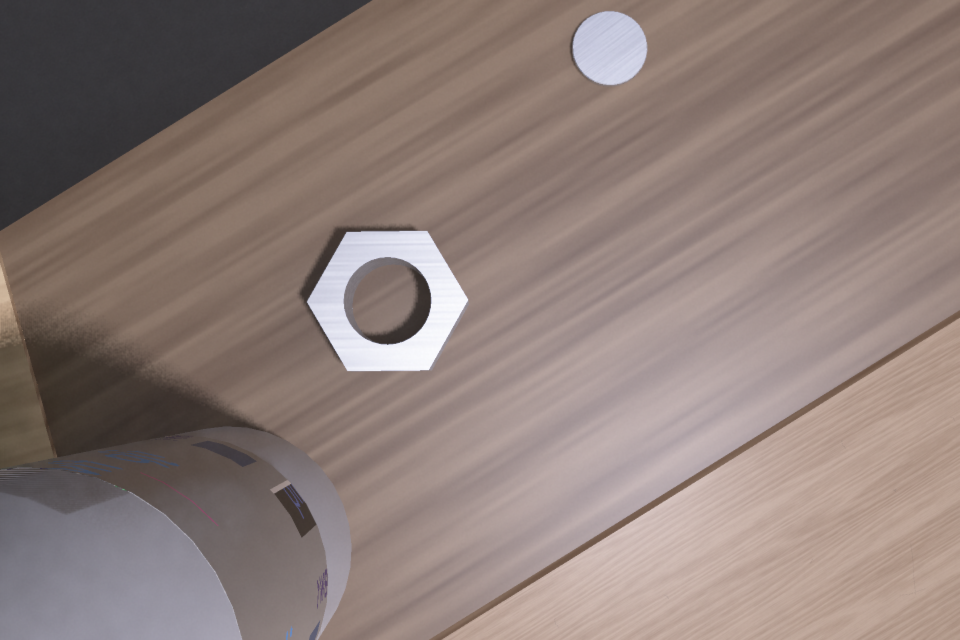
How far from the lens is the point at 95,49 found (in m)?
0.206

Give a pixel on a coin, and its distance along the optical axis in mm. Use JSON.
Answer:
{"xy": [609, 48], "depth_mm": 262}

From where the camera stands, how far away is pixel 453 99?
10.38 inches

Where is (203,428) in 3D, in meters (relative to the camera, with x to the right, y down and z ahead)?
(-0.068, 0.026, 0.260)

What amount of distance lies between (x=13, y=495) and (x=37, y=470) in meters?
0.022

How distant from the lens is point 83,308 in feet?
0.857

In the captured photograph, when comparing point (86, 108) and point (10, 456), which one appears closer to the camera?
point (86, 108)

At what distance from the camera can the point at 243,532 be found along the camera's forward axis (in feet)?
0.549

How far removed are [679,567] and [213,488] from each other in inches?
28.76

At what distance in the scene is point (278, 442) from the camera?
0.250 m

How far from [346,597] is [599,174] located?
0.120 meters

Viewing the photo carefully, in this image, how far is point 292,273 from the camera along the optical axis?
261 mm

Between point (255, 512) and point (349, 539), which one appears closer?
point (255, 512)

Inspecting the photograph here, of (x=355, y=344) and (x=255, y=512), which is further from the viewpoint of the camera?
(x=355, y=344)

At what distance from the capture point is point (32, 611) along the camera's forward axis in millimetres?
107

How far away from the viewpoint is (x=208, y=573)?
0.464ft

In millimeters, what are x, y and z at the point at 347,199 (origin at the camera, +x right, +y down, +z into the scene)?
(-33, -30, 262)

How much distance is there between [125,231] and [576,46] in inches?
4.73
